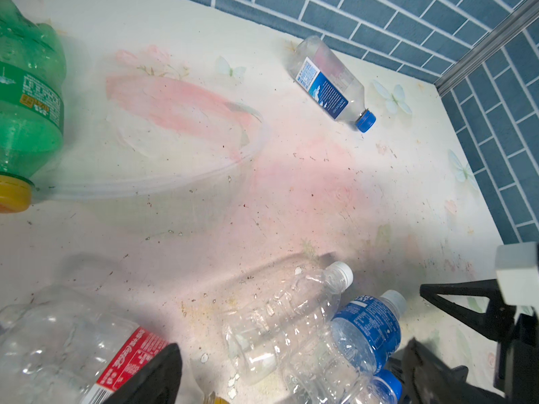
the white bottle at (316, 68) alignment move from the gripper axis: Right 44 millimeters, up 128 millimeters
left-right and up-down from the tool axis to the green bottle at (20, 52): Left 209 millimeters, up 119 millimeters
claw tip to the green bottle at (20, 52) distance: 287 millimeters
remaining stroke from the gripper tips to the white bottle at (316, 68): 347 millimeters
